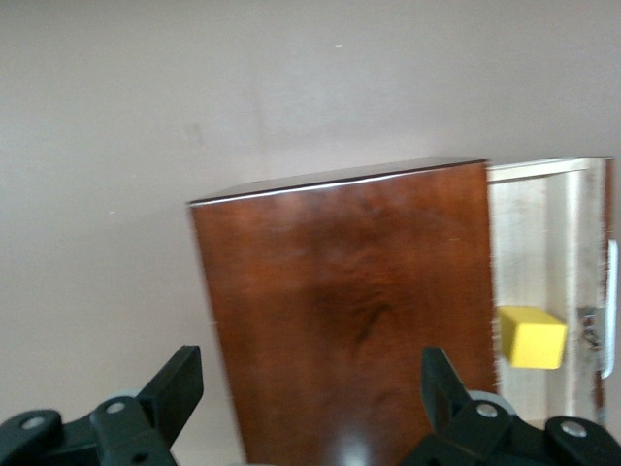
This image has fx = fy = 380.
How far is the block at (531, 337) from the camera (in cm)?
40.4
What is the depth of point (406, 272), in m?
0.327
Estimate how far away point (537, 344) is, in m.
0.377
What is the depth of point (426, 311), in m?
0.333
